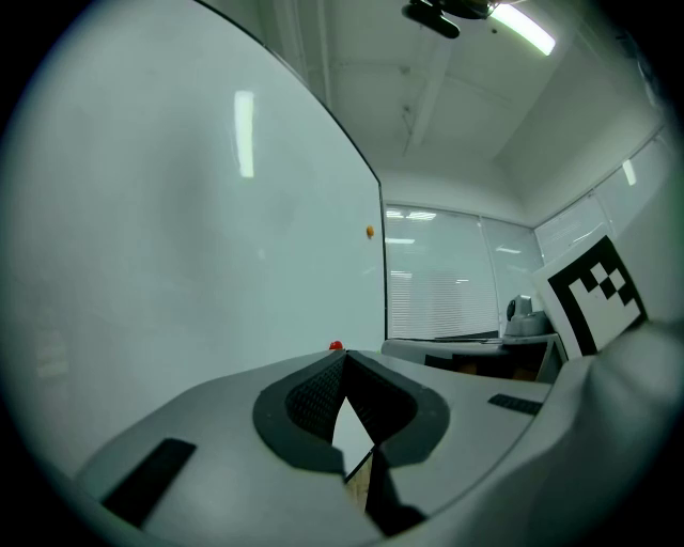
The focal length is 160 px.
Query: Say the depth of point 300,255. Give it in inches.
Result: 8.2 inches
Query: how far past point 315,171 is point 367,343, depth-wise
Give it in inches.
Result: 3.2 inches
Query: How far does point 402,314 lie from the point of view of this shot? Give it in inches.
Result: 53.6 inches
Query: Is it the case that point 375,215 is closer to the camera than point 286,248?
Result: No
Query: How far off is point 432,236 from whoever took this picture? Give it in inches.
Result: 60.2 inches
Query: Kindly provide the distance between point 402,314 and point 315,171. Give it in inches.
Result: 53.9 inches
